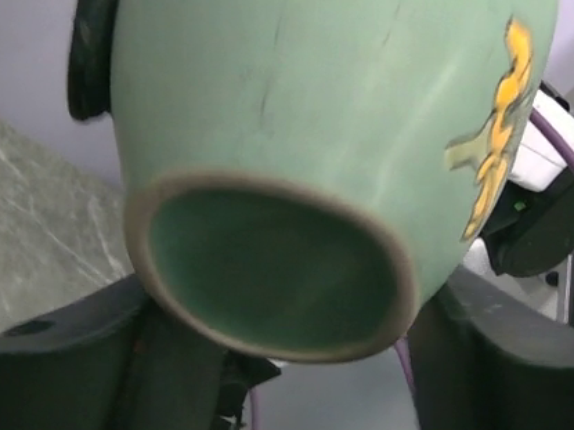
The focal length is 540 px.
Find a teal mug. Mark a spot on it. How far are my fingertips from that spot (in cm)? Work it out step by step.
Where the fingertips would meet: at (318, 231), depth ≈ 14.9 cm
Teal mug: at (336, 11), depth ≈ 6.9 cm
Ahead = object depth - fingertip depth = 6.9 - 14.9 = -8.0 cm
Right of the fingertips ≈ 0.6 cm
Down from the fingertips ≈ -3.7 cm
Distance = √(ahead² + right² + down²) = √((-8.0)² + 0.6² + (-3.7)²) = 8.8 cm
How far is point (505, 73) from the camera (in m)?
0.080
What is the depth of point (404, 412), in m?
0.816
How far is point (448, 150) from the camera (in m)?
0.076
